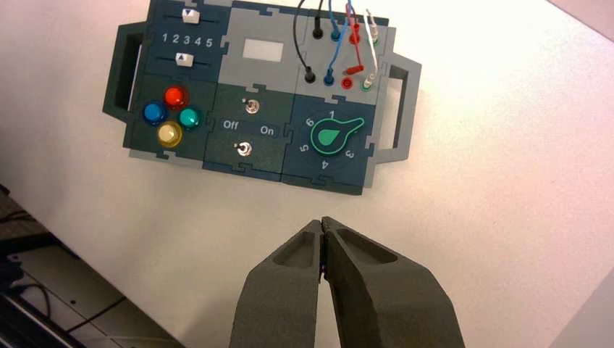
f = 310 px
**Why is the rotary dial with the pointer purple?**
It isn't purple; it's green.

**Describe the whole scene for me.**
A grey and dark panel with a handle on each side sits on a pale surface, fitted with coloured buttons, sliders, toggle switches, a green dial and several wires. The dark jaws of a gripper reach in from the bottom of the view. Some dark cables and equipment are visible at the lower left.

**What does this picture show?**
A control panel with buttons, switches, sliders, a dial and plugged-in wires lies on a pale surface in front of a dark gripper.

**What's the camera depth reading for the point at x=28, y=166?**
Roughly 0.496 metres from the viewpoint.

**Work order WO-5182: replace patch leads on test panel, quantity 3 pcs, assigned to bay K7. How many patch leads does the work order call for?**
3 pcs

